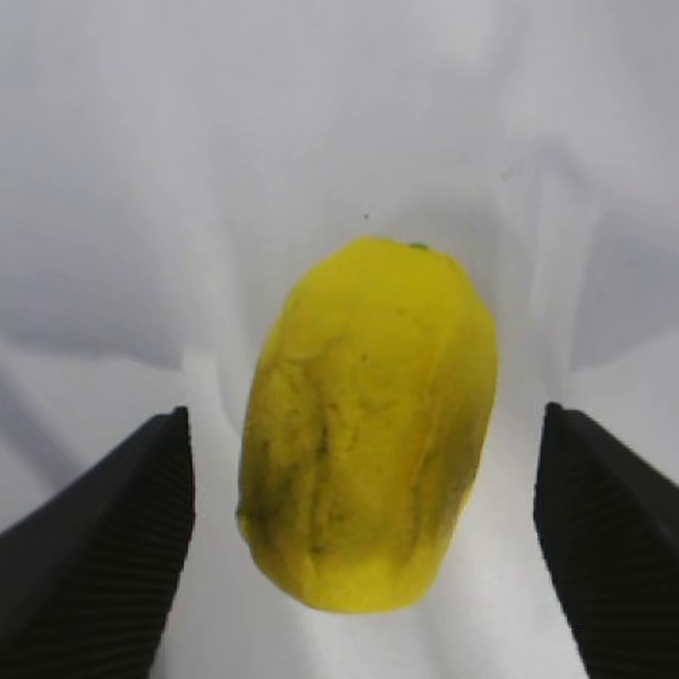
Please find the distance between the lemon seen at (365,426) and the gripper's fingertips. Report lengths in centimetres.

1.7

